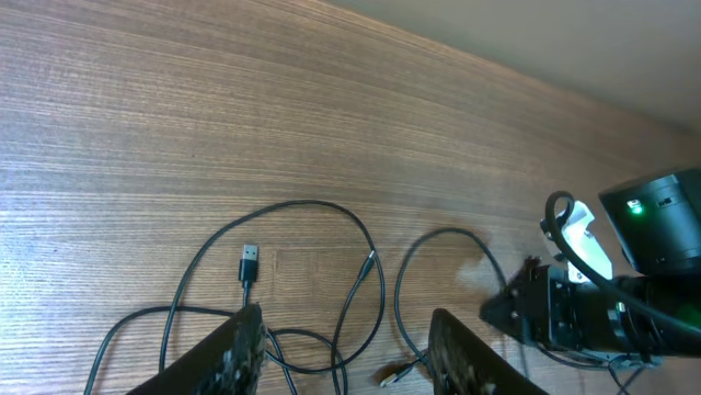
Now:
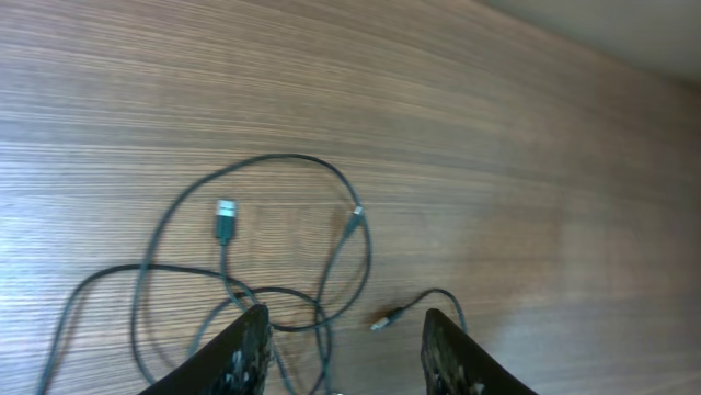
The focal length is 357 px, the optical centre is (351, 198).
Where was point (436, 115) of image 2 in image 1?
[443, 161]
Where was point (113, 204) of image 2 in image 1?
[146, 249]
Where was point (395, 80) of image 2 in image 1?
[405, 129]
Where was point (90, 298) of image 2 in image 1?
[122, 340]
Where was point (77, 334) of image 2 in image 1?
[108, 375]
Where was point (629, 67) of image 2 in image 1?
[622, 112]
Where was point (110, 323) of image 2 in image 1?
[139, 364]
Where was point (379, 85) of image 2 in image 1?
[390, 134]
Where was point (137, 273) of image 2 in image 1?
[166, 315]
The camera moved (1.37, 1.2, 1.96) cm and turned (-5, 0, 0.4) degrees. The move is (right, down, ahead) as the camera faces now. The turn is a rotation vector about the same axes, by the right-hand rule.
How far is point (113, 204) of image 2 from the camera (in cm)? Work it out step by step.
Same point in image 1: (146, 249)
Lens distortion: small
Without the rotation = (146, 249) rotated by (5, 0, -0.4) degrees = (148, 219)
Shift in x = 148 − 113 = 35 px
Pixels from centre = 148 − 351 = -203 px
Depth = (focal length × move right − pixels from centre × move ahead) / shift = (357 × 1.37 − (-203) × 1.96) / 35 = (489.09 − (-397.88)) / 35 = 886.97 / 35 = 25.3 cm
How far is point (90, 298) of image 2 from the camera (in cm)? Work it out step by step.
Same point in image 1: (122, 340)
Lens distortion: small
Without the rotation = (122, 340) rotated by (5, 0, -0.4) degrees = (130, 307)
Shift in x = 130 − 90 = 40 px
Pixels from centre = 130 − 351 = -221 px
Depth = (focal length × move right − pixels from centre × move ahead) / shift = (357 × 1.37 − (-221) × 1.96) / 40 = (489.09 − (-433.16)) / 40 = 922.25 / 40 = 23.1 cm
